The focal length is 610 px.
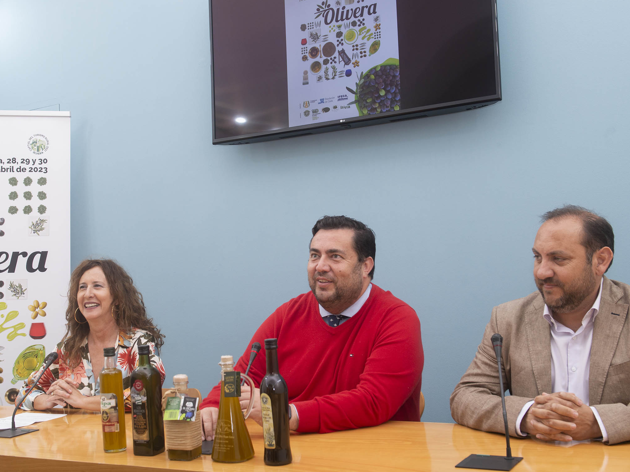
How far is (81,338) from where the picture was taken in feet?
8.52

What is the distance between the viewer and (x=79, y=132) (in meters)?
3.85

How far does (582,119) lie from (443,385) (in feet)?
4.40

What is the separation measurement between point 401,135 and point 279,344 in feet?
4.33

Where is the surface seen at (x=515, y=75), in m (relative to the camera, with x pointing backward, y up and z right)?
(-2.84, 0.72, 0.90)

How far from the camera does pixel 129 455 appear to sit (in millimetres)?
1518

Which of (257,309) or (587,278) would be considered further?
(257,309)

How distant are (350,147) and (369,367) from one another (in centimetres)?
148

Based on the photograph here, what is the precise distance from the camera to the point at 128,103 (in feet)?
12.2

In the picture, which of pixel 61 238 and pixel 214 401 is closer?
pixel 214 401

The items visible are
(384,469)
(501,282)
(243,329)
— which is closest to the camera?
(384,469)

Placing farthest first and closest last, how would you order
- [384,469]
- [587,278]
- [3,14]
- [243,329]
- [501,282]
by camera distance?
[3,14] > [243,329] > [501,282] > [587,278] > [384,469]

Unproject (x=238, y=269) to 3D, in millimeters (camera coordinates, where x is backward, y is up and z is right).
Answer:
(-3365, -185, -421)

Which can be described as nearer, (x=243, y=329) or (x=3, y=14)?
(x=243, y=329)

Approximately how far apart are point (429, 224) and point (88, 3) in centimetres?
263

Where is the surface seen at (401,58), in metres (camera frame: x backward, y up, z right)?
(-2.97, 0.85, 0.41)

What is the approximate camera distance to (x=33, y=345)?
3.46m

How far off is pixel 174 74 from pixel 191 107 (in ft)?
0.79

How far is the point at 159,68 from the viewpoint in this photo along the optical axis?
12.0 ft

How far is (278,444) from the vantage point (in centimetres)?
137

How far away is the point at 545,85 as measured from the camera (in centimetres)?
280

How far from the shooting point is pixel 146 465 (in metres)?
1.41

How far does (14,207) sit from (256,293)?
1.55 m
